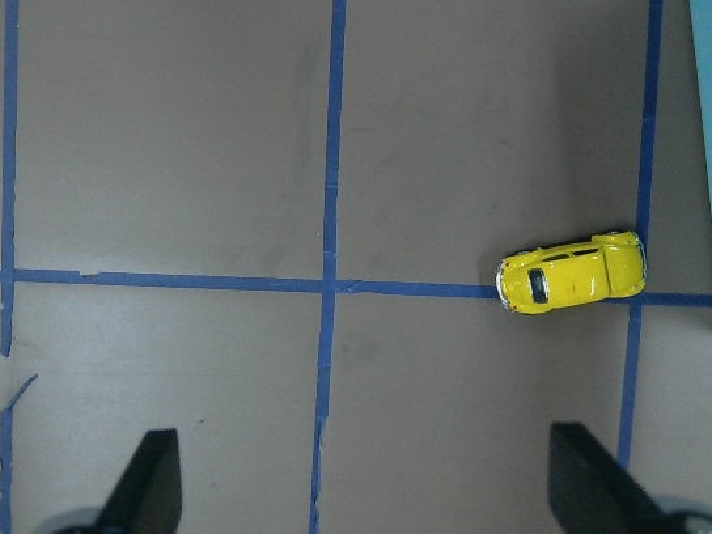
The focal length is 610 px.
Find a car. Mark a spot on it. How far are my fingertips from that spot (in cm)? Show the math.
Where the fingertips would meet: at (360, 439), depth ≈ 16.0 cm
Car: at (567, 275), depth ≈ 43.7 cm
Forward = object depth - fingertip depth = 43.7 - 16.0 = 27.7 cm
Right of the fingertips ≈ 16.9 cm
Down from the fingertips ≈ -1.8 cm
Straight-line distance = √(forward² + right² + down²) = √(27.7² + 16.9² + (-1.8)²) = 32.5 cm
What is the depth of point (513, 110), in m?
0.461
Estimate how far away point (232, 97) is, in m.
0.458
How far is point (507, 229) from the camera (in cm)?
46.9
